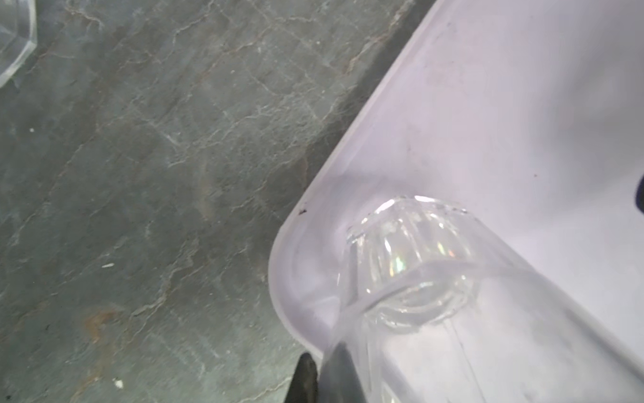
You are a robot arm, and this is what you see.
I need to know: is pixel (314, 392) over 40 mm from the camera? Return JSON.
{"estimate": true}

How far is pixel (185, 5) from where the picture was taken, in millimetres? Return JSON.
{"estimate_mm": 156}

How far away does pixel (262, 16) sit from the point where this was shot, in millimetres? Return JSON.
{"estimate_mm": 156}

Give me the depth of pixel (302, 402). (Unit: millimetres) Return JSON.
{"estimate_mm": 74}

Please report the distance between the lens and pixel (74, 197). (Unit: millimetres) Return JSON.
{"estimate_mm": 158}

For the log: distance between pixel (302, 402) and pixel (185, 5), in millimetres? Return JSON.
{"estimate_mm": 168}

